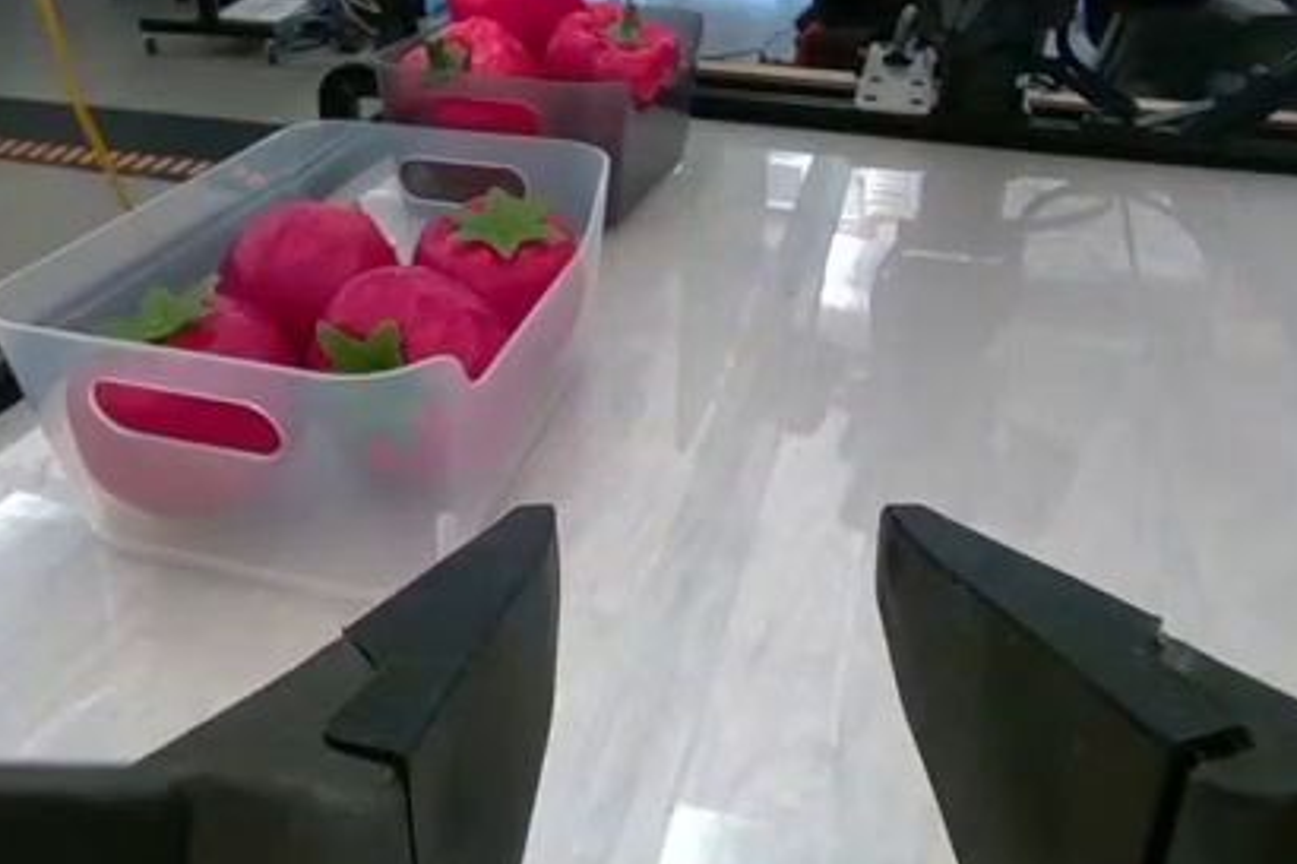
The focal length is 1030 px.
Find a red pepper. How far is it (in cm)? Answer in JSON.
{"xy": [618, 49], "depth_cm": 56.1}
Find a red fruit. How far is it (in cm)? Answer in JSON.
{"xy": [491, 248], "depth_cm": 36.4}
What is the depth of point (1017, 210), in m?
0.606
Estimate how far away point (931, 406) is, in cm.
41.6
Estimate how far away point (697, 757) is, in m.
0.263
